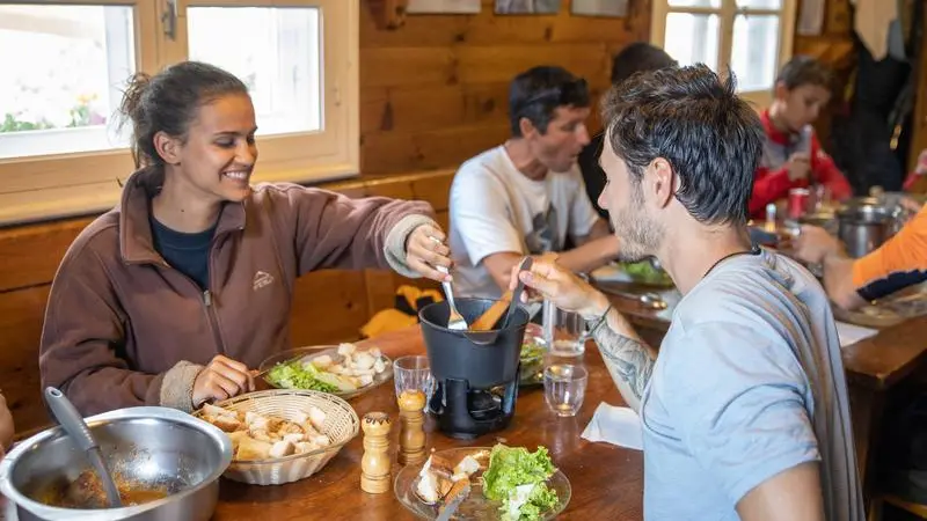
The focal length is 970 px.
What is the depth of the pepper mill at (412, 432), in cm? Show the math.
Edges: (412, 389), (412, 464)
Physical size ≈ 12.4 cm
Size in the image = 464 − 389 = 75 px
Distance = focal length × physical size ÷ size in the image = 970 × 12.4 ÷ 75 = 160.4 cm
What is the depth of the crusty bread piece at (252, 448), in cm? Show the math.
Edges: (234, 448), (270, 449)
Physical size ≈ 5.6 cm
Size in the image = √((270 − 234)² + (449 − 448)²) = 36 px
Distance = focal length × physical size ÷ size in the image = 970 × 5.6 ÷ 36 = 150.9 cm
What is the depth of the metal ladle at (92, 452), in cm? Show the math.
Edges: (49, 386), (122, 503)
Physical size ≈ 19.4 cm
Size in the image = √((122 − 49)² + (503 − 386)²) = 138 px
Distance = focal length × physical size ÷ size in the image = 970 × 19.4 ÷ 138 = 136.4 cm
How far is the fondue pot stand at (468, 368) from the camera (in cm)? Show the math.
Edges: (473, 297), (473, 437)
Physical size ≈ 23.6 cm
Size in the image = 437 − 297 = 140 px
Distance = focal length × physical size ÷ size in the image = 970 × 23.6 ÷ 140 = 163.5 cm
